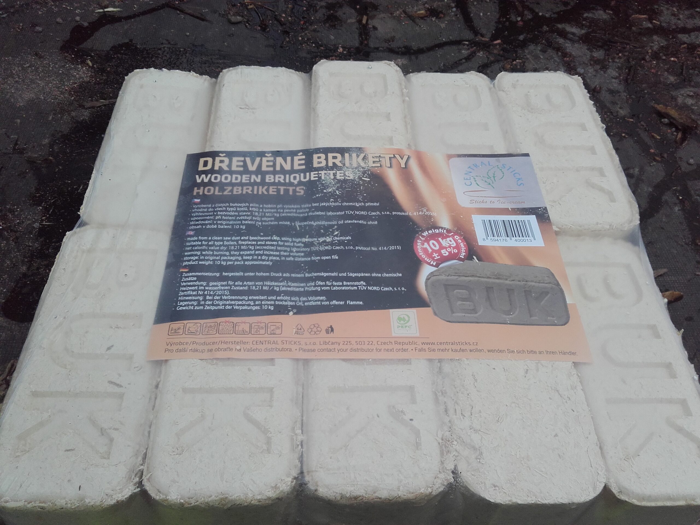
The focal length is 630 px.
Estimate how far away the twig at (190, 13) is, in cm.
65.0
